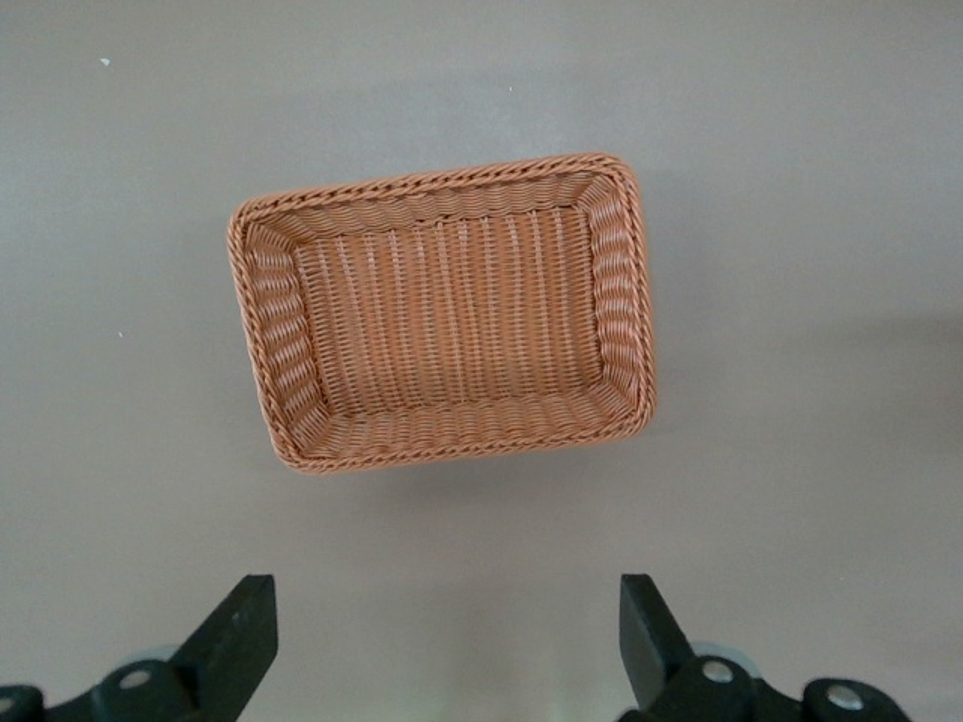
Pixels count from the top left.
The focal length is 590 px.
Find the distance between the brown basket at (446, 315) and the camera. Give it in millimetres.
Close to 550 millimetres.

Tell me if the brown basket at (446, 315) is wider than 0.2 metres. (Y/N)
Y

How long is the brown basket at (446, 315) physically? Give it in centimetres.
It's about 34.2 centimetres long.

